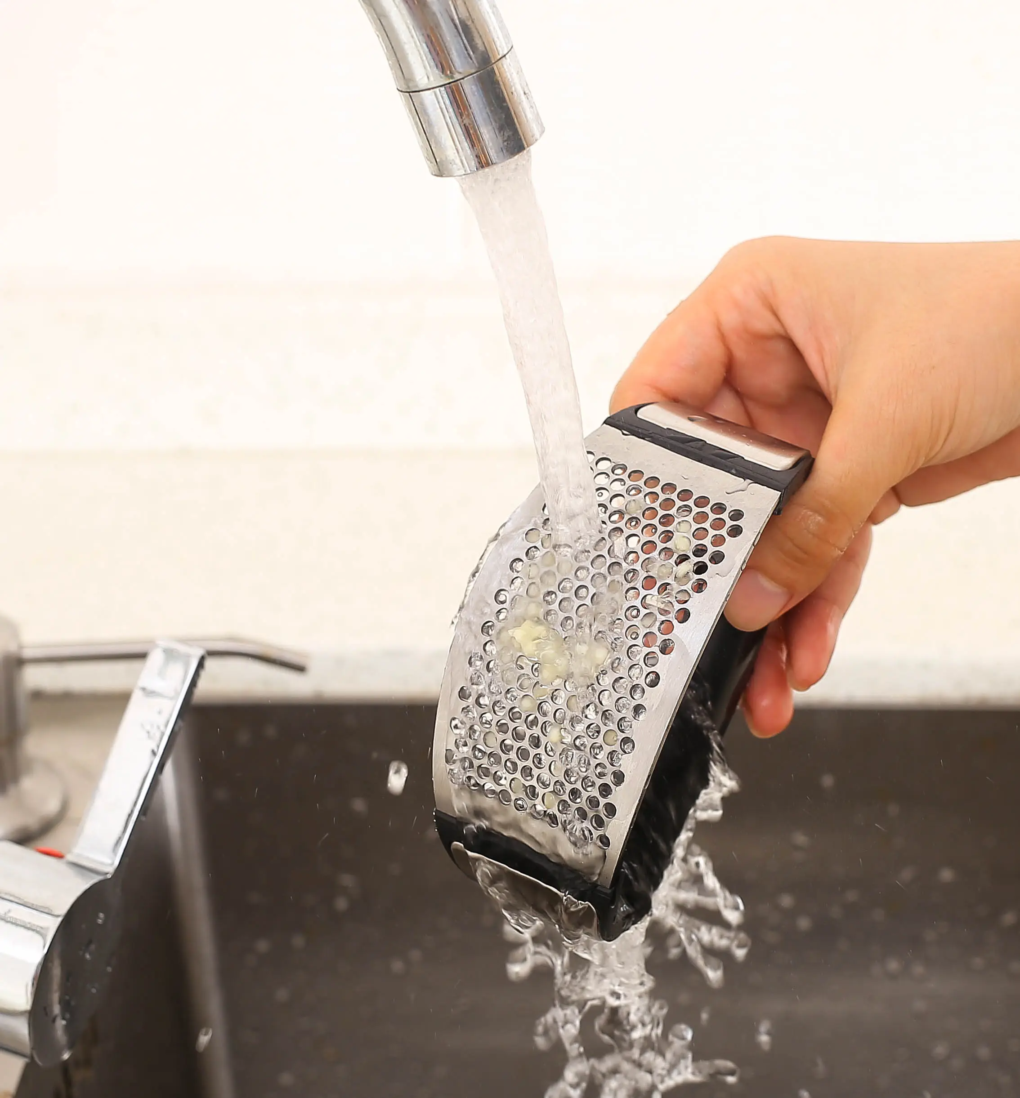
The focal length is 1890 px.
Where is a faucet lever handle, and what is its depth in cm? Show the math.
Pixel: (137, 754)
Endpoints: (89, 868), (183, 644)
Size in the image = sqrt((183 - 89)^2 + (868 - 644)^2) = 243 px
Actual size ≈ 5.4 cm
Depth = focal length * actual size / size in the image = 1890 * 5.4 / 243 = 42.0 cm
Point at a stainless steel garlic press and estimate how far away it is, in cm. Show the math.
Pixel: (604, 667)
Endpoints: (516, 900), (705, 413)
Size in the image = sqrt((705 - 516)^2 + (900 - 413)^2) = 522 px
Actual size ≈ 10.6 cm
Depth = focal length * actual size / size in the image = 1890 * 10.6 / 522 = 38.4 cm
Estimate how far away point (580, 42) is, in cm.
57.3
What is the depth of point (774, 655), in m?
0.479
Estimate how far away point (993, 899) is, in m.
0.507
